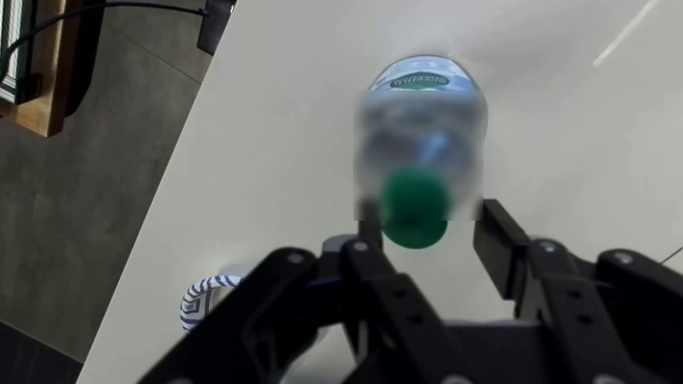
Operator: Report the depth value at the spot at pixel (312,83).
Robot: The depth is 39.8cm.
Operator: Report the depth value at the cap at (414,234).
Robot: The depth is 17.7cm.
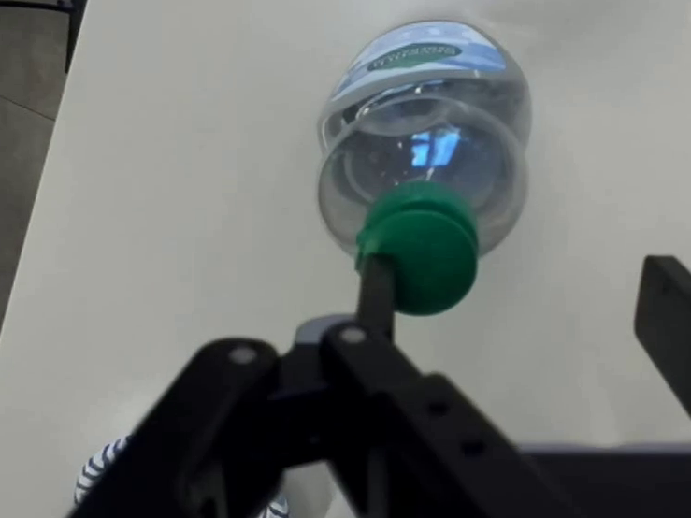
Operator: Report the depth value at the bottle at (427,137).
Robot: The depth is 20.2cm.
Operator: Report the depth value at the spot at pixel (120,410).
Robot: The depth is 50.8cm.
